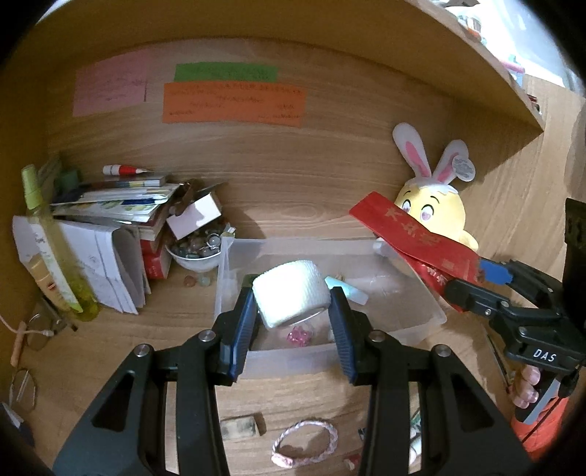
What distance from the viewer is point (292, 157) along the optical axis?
1.120 ft

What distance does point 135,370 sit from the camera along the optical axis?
0.173 feet

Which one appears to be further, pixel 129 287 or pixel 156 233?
pixel 156 233

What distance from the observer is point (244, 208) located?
37.2 centimetres

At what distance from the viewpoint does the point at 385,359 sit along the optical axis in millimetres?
64

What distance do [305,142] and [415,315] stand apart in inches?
12.01

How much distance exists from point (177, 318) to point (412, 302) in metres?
0.321

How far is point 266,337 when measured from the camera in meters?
0.256

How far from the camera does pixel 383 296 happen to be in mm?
336

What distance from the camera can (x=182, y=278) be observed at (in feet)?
1.018

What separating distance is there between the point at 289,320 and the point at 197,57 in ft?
1.103

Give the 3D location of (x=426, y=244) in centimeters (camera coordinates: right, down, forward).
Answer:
(10.6, 0.7, 15.6)

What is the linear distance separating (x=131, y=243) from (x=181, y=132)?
173mm

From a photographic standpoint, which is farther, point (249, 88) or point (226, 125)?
point (226, 125)

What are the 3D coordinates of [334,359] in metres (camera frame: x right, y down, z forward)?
(0.043, 0.128, 0.206)

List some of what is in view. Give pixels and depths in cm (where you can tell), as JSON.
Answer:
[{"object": "clear plastic bin", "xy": [234, 278]}, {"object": "green bottle", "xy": [55, 249]}, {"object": "pink bracelet", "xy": [304, 443]}, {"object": "packet", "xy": [410, 231], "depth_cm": 16.9}]

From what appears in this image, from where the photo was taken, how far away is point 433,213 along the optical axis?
0.309 m
